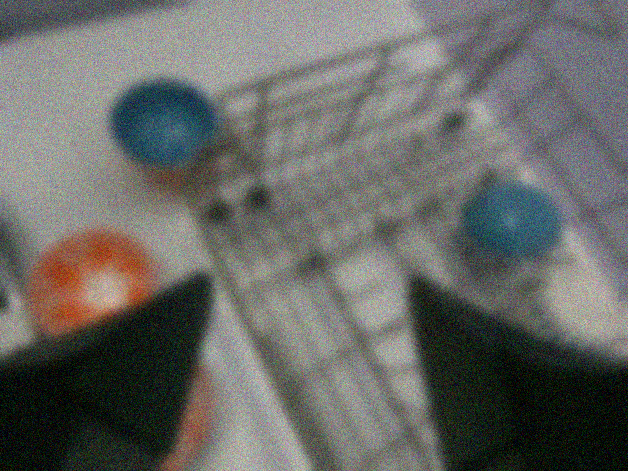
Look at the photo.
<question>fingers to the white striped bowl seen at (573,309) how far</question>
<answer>14.9 inches</answer>
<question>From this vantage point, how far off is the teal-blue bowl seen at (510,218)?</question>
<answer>17.2 inches</answer>
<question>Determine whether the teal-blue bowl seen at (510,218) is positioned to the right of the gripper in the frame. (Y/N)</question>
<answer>Y</answer>
